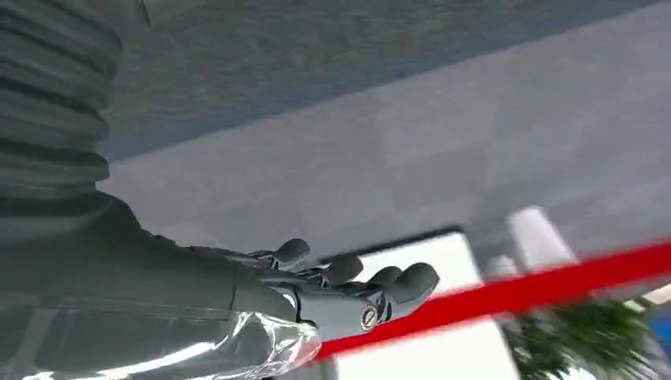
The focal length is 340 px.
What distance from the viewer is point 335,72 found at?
104.5cm

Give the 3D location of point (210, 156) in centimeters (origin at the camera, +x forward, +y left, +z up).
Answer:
(122.9, 45.3, 13.0)

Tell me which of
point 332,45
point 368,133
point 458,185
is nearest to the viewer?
point 332,45

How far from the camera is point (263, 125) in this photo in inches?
45.85

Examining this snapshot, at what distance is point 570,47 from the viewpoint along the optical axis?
43.65 inches

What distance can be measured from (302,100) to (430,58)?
1.384 ft

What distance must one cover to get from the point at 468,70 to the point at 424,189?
63.6cm

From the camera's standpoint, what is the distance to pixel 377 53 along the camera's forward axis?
3.338 ft

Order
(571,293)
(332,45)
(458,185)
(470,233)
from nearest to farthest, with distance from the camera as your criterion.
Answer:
(571,293), (332,45), (458,185), (470,233)

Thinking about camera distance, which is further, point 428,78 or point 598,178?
point 598,178

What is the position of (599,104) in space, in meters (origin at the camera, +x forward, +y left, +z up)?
(1.342, -1.043, 0.347)

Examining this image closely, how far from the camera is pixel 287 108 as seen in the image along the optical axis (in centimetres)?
112.4

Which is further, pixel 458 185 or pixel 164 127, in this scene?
pixel 458 185

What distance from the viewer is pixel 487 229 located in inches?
81.98

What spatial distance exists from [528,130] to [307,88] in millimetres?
941

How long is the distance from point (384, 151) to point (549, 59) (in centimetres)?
63.1

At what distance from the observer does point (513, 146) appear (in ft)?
4.837

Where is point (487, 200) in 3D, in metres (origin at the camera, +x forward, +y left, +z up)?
(1.807, -0.799, -0.044)

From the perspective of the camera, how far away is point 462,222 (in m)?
1.965

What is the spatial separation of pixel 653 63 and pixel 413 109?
34.78 inches

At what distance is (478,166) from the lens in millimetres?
1547

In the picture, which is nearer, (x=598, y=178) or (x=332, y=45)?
(x=332, y=45)

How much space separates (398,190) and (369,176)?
0.665 feet
